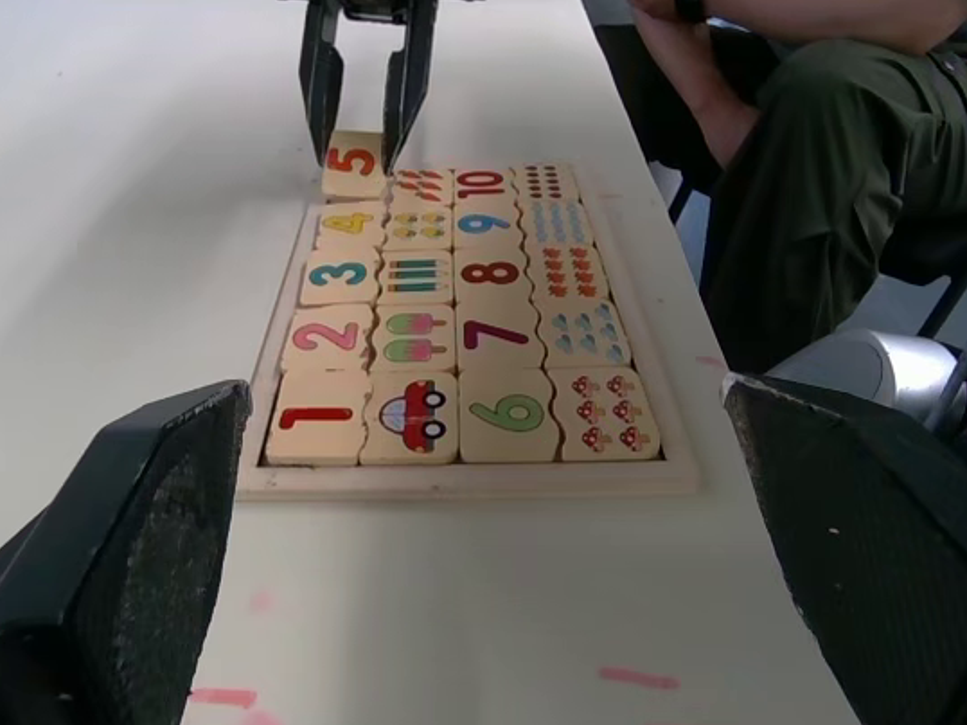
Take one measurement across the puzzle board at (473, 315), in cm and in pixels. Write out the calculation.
Actual span ≈ 13.4 cm
Edges: (274, 315), (640, 315)
Apparent span = 640 - 274 = 366 px
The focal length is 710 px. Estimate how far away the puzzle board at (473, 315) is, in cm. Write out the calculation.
Distance from the camera = focal length × actual span / apparent span = 710 × 13.4 / 366 = 26.0 cm
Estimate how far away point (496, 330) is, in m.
0.248
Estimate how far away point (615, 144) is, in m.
0.372
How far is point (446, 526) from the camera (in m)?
0.190
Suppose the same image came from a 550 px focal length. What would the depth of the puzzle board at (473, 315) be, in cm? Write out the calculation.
Distance from the camera = focal length × actual span / apparent span = 550 × 13.4 / 366 = 20.1 cm
